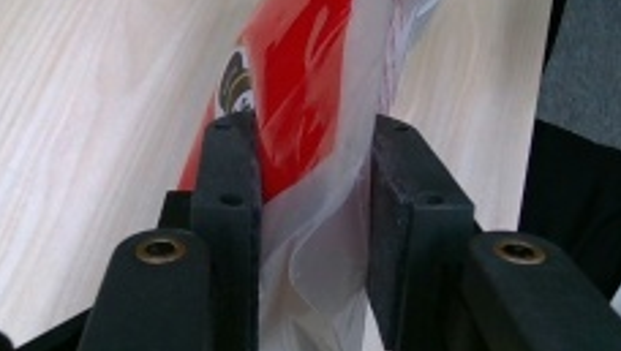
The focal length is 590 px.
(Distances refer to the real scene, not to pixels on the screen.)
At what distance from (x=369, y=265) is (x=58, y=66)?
0.307 metres

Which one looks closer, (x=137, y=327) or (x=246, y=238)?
(x=137, y=327)

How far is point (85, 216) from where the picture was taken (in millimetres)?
320

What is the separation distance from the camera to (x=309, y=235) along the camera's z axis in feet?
0.324

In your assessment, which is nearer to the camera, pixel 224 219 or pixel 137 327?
pixel 137 327

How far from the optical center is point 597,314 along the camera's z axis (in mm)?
68

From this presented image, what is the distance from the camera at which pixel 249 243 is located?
0.283ft

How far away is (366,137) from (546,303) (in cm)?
4.1

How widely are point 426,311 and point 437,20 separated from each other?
341mm

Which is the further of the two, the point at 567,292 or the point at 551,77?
the point at 551,77

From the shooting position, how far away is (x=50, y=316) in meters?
0.298

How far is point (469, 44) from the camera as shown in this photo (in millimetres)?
397

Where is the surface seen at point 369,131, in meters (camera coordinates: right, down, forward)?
(0.010, -0.007, 0.100)

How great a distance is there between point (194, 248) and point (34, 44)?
33.0cm

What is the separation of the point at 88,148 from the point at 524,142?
263mm

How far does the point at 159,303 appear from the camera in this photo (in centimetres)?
6.7

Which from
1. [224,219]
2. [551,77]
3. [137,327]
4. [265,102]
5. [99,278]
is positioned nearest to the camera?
[137,327]

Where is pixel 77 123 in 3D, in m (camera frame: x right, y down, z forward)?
(-0.138, -0.031, 0.339)

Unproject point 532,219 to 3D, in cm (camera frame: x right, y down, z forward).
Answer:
(15.9, 3.1, 44.1)

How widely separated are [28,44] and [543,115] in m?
0.965

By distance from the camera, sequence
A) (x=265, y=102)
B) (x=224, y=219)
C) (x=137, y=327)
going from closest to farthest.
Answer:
1. (x=137, y=327)
2. (x=224, y=219)
3. (x=265, y=102)

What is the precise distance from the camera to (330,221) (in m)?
0.100

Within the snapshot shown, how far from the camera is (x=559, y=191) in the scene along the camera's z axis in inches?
17.78
